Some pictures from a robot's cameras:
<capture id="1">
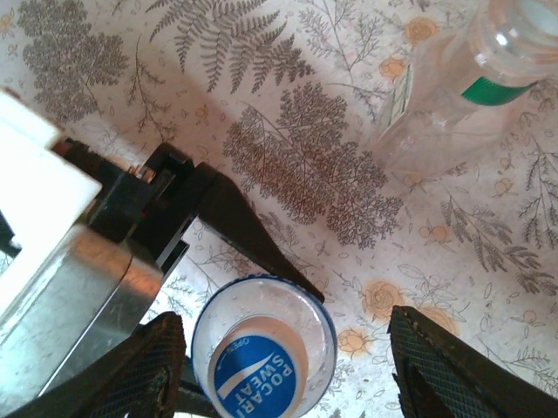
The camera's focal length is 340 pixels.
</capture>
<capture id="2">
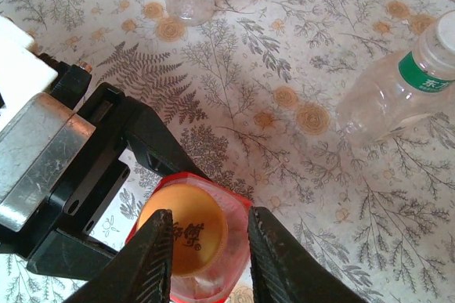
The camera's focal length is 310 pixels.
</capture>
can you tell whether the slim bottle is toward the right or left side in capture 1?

right

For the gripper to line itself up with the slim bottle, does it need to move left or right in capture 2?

right

